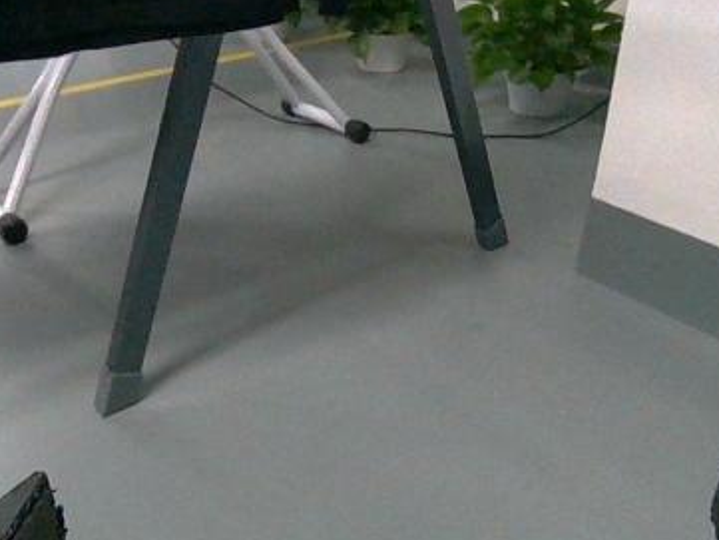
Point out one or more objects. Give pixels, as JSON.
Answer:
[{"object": "hanger leg", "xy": [154, 220]}]

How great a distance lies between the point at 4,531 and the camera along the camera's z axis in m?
0.08

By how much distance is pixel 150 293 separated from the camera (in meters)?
0.92

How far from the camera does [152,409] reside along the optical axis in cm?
93.9

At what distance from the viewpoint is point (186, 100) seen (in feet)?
2.70
